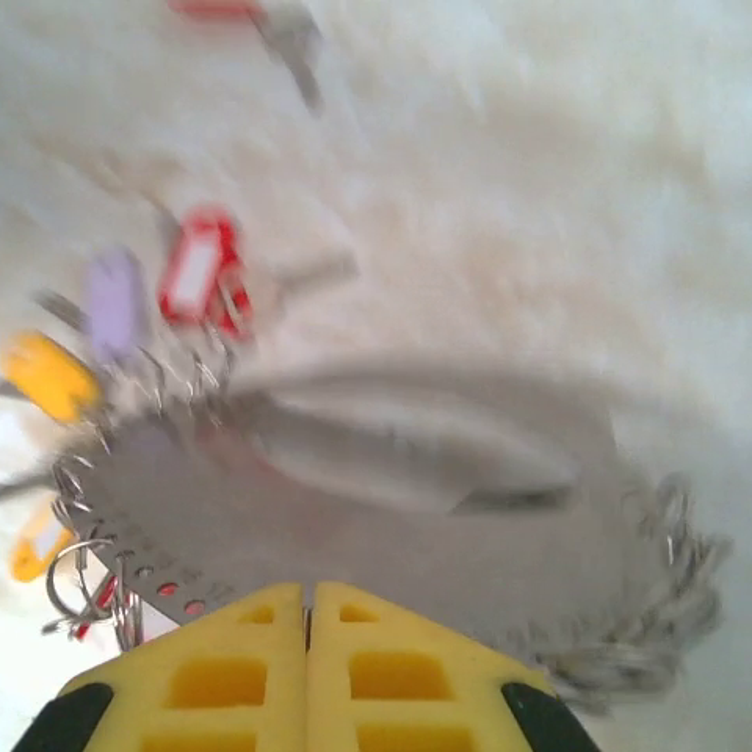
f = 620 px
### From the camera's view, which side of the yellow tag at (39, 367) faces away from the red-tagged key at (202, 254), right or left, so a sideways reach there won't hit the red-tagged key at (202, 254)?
left

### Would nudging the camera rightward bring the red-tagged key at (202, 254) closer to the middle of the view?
no

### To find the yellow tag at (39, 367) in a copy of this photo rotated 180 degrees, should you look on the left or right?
right

